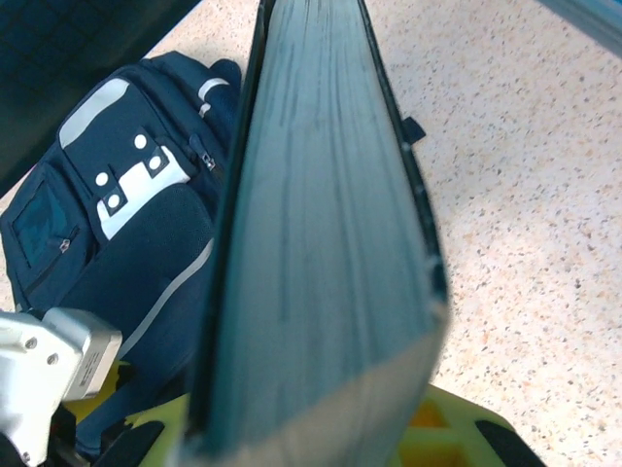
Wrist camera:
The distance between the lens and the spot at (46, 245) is 42.4 cm.
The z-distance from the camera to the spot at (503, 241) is 28.0 cm.
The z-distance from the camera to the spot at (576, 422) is 23.5 cm.
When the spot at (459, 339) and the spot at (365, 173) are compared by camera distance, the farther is the spot at (459, 339).
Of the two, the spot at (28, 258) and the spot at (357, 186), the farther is the spot at (28, 258).
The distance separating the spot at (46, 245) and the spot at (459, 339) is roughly 43.8 cm.
